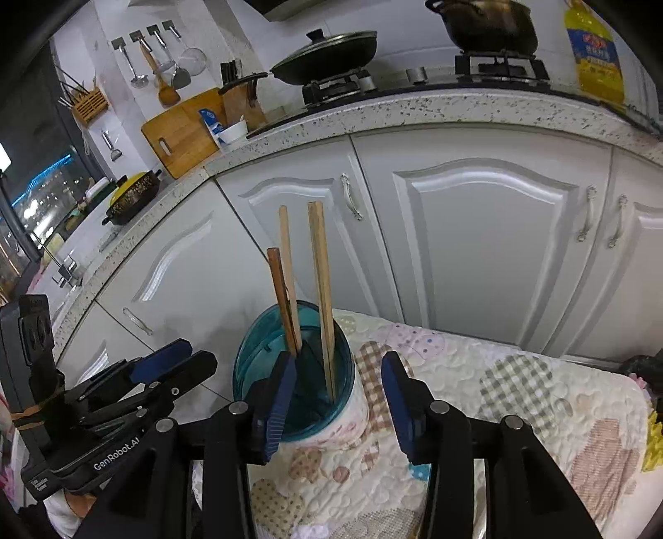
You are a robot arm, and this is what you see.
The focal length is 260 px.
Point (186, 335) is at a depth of 25.4 in.
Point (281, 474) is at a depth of 10.1 in.
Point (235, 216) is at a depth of 28.4 in.
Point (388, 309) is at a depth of 29.7 in.
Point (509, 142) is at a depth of 9.8 in.
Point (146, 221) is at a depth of 18.7 in.
